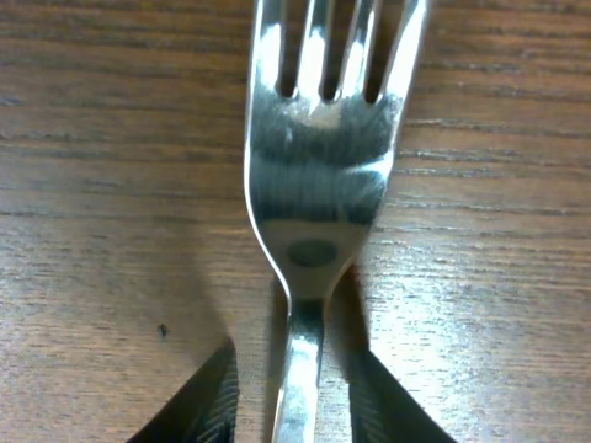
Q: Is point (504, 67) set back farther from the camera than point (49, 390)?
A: no
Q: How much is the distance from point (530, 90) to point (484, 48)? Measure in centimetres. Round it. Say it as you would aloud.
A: one centimetre
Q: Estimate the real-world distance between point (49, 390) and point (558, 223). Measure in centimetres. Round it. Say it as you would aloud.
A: twelve centimetres
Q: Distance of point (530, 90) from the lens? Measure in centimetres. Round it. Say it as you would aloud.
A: seven centimetres
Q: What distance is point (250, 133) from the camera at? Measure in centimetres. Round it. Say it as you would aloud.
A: seven centimetres
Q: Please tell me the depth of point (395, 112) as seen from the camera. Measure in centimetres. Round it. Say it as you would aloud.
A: seven centimetres
